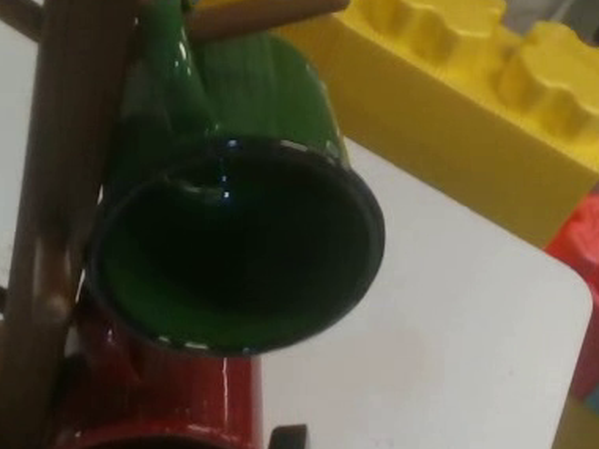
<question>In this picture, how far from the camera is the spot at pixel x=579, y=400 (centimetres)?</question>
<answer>112.9 centimetres</answer>
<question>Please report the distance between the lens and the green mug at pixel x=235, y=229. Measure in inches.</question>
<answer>13.9 inches</answer>
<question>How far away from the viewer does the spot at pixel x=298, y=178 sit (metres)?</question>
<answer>0.334 metres</answer>
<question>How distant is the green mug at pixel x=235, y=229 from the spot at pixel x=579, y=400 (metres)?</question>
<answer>0.882 metres</answer>
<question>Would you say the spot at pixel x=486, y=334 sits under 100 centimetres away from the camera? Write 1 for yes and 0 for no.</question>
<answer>1</answer>
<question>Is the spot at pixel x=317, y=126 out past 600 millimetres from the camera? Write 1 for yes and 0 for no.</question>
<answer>0</answer>
